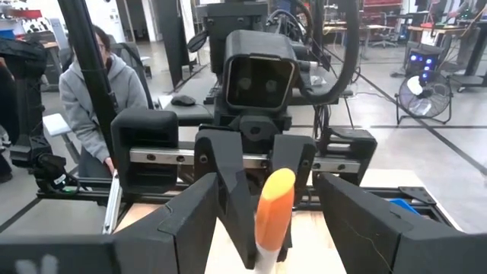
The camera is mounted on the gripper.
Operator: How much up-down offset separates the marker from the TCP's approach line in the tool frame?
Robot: Down: 0.3 cm.
